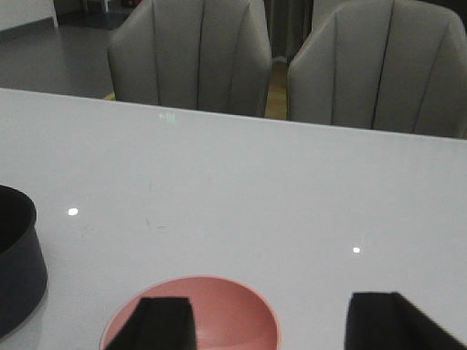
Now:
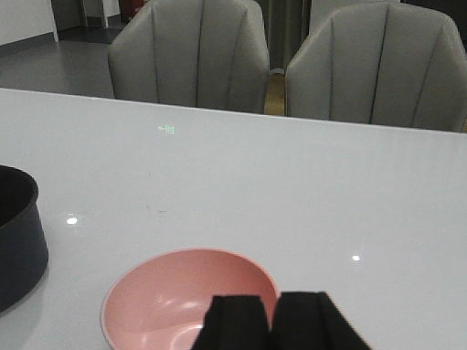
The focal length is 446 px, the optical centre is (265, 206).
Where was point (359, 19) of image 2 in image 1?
[363, 16]
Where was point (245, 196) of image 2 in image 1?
[246, 210]
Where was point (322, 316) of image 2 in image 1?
on the gripper
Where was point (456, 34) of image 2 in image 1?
[462, 32]
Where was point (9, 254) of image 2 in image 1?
[8, 282]
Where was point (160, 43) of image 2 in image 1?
[160, 38]
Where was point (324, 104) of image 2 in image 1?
[327, 104]
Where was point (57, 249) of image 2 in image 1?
[56, 267]
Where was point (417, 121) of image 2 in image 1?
[420, 121]
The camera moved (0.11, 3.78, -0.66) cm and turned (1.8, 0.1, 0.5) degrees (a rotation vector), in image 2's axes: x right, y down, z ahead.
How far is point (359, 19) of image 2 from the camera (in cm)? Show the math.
Same point in image 1: (363, 16)
Lens distortion: small
With the camera's turn undone = (363, 16) rotated by (-1.8, -0.1, -0.5) degrees = (359, 32)
Parallax in y = 32 - 19 = 13 px
Pixels from centre = 32 - 206 = -174 px
Depth = (focal length × move down - pixels from centre × move ahead) / parallax = (446 × 3.78 - (-174) × (-0.66)) / 13 = (1685.88 - 114.84) / 13 = 1571.04 / 13 = 120.8 cm
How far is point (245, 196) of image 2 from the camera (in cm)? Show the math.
Same point in image 1: (246, 210)
Lens distortion: small
With the camera's turn undone = (246, 210) rotated by (-1.8, -0.1, -0.5) degrees = (245, 224)
Parallax in y = 224 - 196 = 28 px
Pixels from centre = 224 - 206 = 18 px
Depth = (focal length × move down - pixels from centre × move ahead) / parallax = (446 × 3.78 - 18 × (-0.66)) / 28 = (1685.88 - (-11.88)) / 28 = 1697.76 / 28 = 60.6 cm
